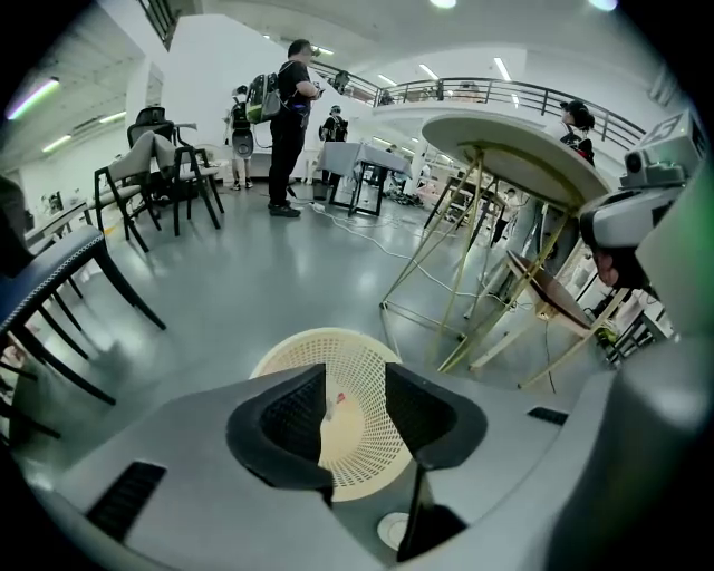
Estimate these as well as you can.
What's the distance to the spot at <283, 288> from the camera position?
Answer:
around 77.6cm
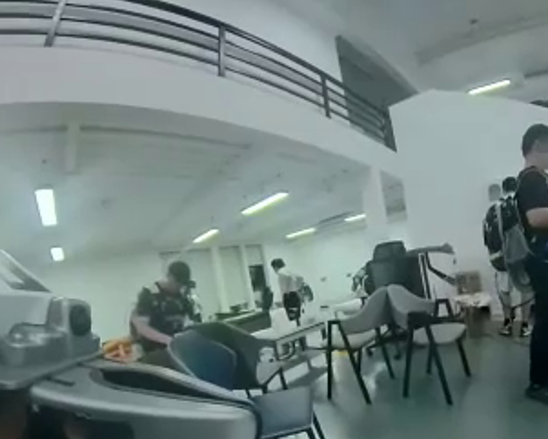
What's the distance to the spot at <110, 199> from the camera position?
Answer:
around 423.3cm
